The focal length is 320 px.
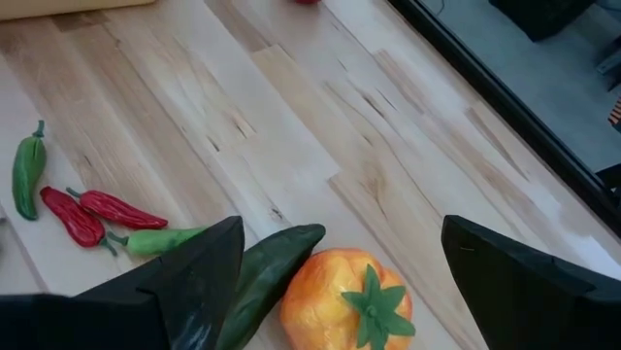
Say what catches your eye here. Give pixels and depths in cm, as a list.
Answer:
- small red chillies [79, 219]: 20.2 cm
- orange-yellow pepper [354, 298]: 17.3 cm
- green cucumber [269, 277]: 20.5 cm

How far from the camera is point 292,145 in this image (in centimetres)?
28.3

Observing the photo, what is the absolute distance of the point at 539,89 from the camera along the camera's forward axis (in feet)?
6.61

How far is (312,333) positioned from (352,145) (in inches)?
7.02

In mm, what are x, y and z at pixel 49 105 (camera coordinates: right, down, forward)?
(-204, -55, 237)

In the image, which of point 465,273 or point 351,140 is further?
point 351,140

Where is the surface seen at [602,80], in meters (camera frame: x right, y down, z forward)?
(2.104, -0.713, 2.295)

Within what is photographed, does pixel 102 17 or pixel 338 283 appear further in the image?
pixel 102 17

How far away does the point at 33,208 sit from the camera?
0.20 metres

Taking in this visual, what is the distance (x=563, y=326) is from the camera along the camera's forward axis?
6.1cm

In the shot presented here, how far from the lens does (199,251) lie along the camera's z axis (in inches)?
3.03

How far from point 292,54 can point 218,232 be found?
280 millimetres

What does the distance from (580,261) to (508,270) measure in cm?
34.1

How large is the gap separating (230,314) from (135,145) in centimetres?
15.0

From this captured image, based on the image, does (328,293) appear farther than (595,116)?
No

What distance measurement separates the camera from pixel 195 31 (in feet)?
1.01

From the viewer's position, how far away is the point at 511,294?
0.242 feet

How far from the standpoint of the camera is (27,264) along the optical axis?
192 millimetres
